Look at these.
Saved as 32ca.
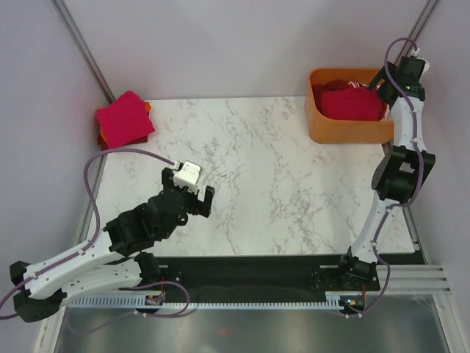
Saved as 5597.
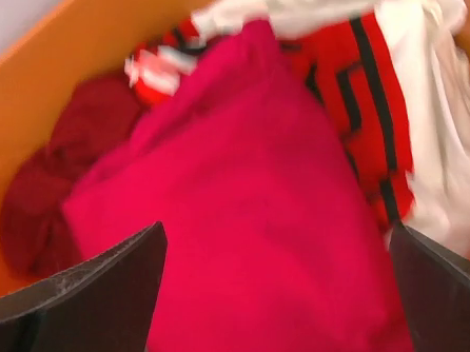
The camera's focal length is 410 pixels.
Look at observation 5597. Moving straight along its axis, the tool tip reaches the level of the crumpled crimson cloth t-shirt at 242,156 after 0.076 m.
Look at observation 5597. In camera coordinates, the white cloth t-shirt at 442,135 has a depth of 0.236 m.
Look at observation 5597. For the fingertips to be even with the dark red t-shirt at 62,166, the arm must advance 0.120 m.
